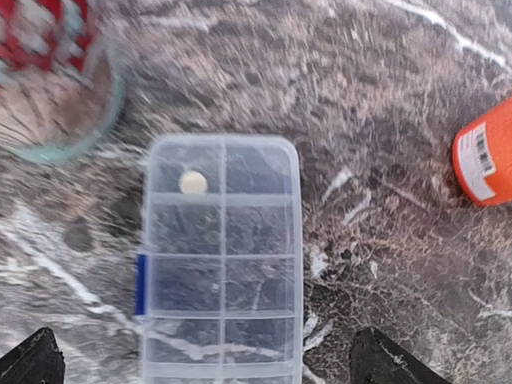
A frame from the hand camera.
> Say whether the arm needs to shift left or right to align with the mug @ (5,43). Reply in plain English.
Compared with the jaws, the mug @ (5,43) is off to the left.
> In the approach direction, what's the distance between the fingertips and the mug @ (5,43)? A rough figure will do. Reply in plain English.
The remaining forward travel before the fingers are even with the mug @ (5,43) is 0.02m.
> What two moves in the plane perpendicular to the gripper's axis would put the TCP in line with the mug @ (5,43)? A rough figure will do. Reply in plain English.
The sideways and vertical offset from the gripper's axis to the mug @ (5,43) is 0.05m to the left and 0.09m up.
